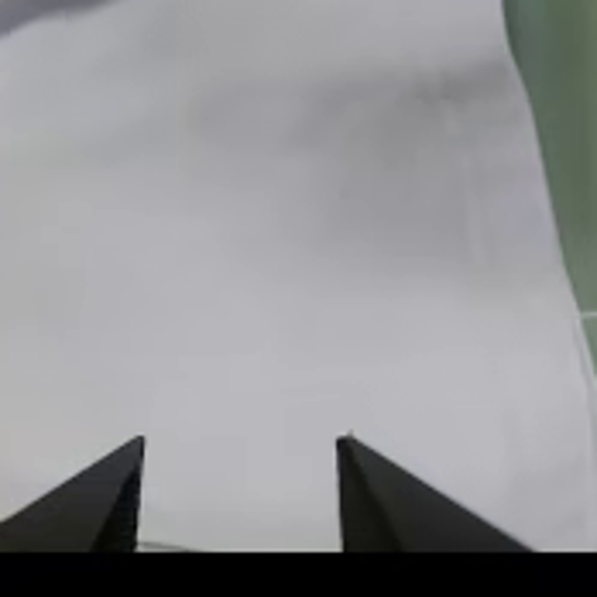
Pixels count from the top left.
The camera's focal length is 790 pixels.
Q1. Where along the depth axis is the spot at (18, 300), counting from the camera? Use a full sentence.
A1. From the lens, the spot at (18, 300) is about 31.4 cm away.

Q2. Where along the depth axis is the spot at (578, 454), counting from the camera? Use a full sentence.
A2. From the lens, the spot at (578, 454) is about 21.8 cm away.

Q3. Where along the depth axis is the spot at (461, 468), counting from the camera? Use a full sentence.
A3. From the lens, the spot at (461, 468) is about 23.7 cm away.

